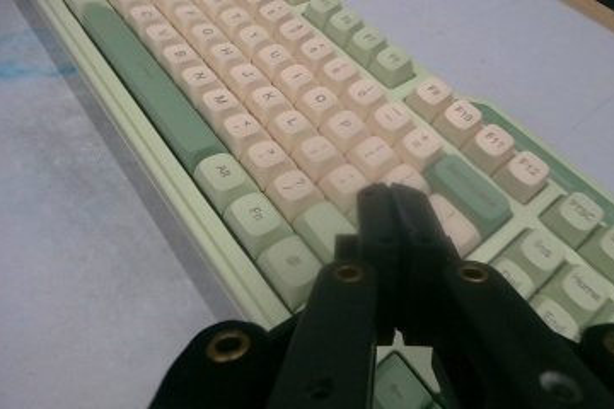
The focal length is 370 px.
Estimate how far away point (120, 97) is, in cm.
16.7
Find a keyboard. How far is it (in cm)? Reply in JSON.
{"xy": [277, 111], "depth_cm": 16.6}
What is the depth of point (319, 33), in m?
0.20
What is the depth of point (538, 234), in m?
0.14
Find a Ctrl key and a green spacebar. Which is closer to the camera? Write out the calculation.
Ctrl key: pixel (399, 391), depth ≈ 11.0 cm
Green spacebar: pixel (186, 132), depth ≈ 15.3 cm
Comparison: 11.0 < 15.3
Closer to the camera: Ctrl key
